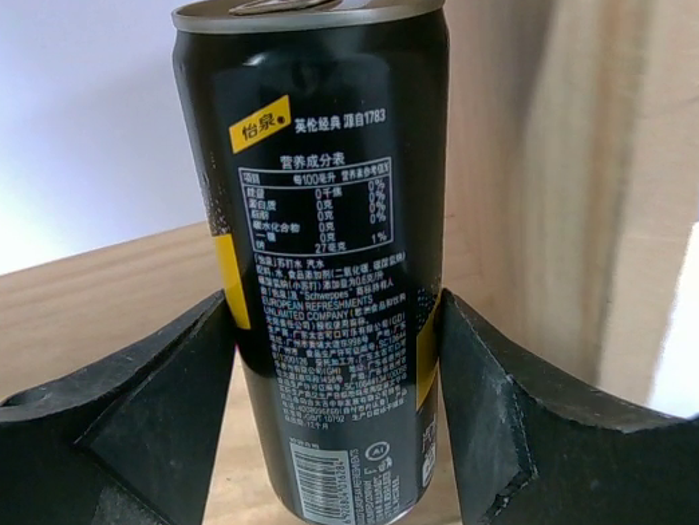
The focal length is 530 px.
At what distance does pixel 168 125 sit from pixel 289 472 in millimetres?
318

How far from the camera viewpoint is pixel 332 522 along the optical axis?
149mm

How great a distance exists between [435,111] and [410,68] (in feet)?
0.043

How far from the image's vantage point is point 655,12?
0.217ft

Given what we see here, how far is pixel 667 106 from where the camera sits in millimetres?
74

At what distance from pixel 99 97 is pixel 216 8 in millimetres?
323

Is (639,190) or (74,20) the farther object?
(74,20)

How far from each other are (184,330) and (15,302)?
249 mm

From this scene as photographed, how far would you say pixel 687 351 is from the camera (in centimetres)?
41.4

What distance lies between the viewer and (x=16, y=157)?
0.404 meters

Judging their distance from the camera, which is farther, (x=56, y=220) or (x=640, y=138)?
(x=56, y=220)

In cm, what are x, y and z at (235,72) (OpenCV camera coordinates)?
(-2.0, -3.3, 8.9)

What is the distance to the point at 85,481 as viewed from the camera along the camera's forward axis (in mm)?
70

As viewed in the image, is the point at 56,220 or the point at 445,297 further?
the point at 56,220

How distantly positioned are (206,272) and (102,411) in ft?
0.698

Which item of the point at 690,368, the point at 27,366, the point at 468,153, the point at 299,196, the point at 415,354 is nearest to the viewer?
the point at 299,196

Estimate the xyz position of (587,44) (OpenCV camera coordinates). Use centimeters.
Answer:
(3.9, -3.5, 8.3)

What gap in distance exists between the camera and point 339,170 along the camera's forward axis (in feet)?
0.317

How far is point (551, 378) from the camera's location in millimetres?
86

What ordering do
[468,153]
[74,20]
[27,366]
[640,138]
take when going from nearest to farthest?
[640,138] < [468,153] < [27,366] < [74,20]

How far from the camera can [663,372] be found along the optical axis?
0.406 meters

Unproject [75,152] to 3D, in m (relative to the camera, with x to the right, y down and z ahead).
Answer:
(-0.211, -0.085, 0.403)

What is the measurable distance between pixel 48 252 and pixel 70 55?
19.5cm
